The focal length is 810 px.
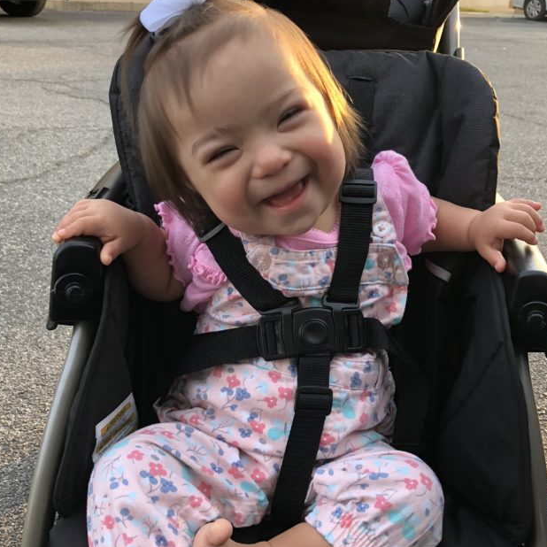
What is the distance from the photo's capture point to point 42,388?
2.33m

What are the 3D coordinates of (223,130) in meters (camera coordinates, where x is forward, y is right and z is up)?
(1.31, -0.08, 0.23)

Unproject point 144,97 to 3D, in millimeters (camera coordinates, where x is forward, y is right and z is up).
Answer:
(1394, -220, 299)

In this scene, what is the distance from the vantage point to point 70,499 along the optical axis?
1.26 metres

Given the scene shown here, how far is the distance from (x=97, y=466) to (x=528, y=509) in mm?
677

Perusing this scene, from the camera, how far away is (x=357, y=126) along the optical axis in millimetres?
1659

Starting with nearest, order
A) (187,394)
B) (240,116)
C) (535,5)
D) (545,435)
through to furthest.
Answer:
(240,116), (187,394), (545,435), (535,5)

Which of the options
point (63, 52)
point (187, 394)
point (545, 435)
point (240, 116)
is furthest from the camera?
point (63, 52)

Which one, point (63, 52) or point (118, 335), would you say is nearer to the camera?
point (118, 335)

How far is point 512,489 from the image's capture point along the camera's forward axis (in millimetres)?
1273

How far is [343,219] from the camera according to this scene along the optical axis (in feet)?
4.94

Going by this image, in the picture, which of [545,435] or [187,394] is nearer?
[187,394]

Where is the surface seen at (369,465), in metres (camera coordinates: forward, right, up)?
(1.34, 0.16, -0.32)

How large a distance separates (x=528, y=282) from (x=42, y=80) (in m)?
5.06

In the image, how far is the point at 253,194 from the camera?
1326 mm

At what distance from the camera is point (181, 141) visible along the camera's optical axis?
1.36 m

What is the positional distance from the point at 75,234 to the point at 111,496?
43 cm

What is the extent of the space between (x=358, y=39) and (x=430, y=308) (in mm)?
749

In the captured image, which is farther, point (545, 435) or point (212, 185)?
point (545, 435)

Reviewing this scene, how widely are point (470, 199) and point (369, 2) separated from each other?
2.09 feet

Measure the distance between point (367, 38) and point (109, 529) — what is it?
1325mm

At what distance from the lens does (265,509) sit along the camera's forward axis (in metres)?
1.38

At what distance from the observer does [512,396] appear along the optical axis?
1296 mm
